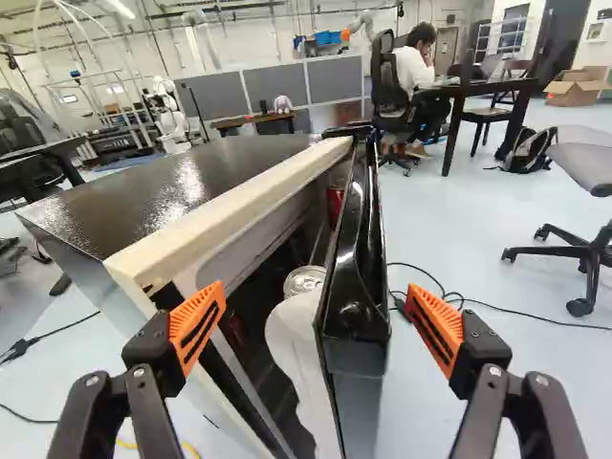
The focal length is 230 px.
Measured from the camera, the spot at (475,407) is 0.3 feet away.
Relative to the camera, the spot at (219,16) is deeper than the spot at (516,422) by 18.3 feet.
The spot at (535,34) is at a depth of 16.2 feet.
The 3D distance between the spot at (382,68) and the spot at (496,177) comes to 4.8 feet.
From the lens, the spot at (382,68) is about 6.6 feet away.
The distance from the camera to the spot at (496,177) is 7.0 feet.
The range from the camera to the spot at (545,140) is 6.4 feet.
